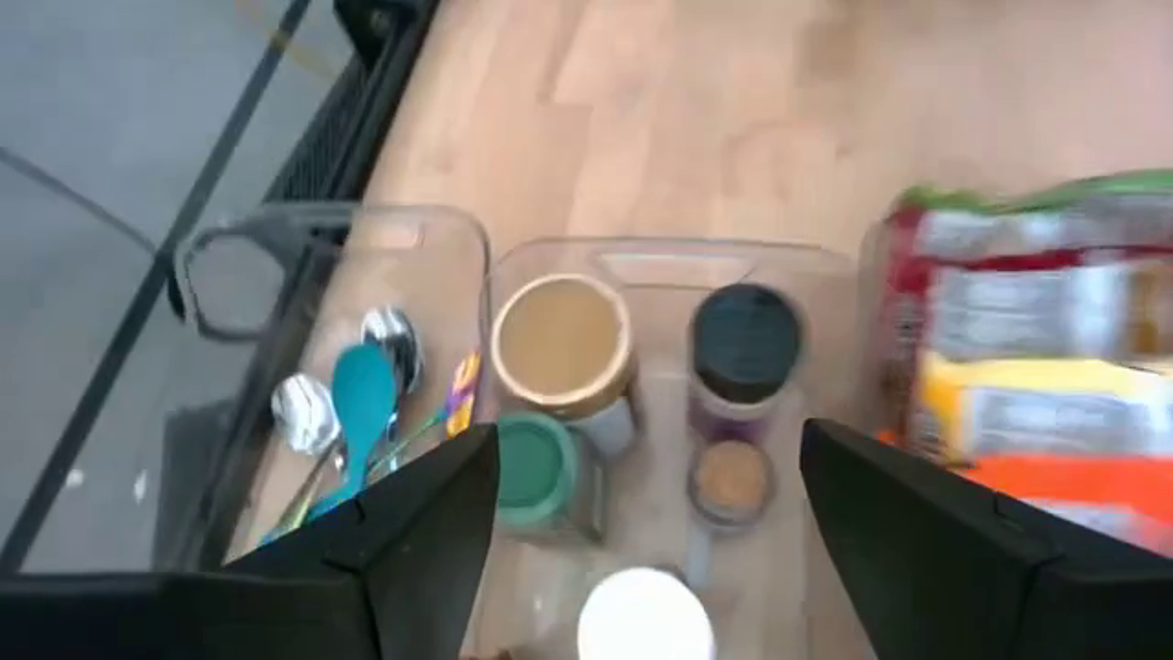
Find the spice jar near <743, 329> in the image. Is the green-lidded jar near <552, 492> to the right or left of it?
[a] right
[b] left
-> [b]
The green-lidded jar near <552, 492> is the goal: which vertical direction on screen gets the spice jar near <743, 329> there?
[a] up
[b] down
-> [b]
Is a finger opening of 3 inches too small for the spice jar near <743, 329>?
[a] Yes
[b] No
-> [b]
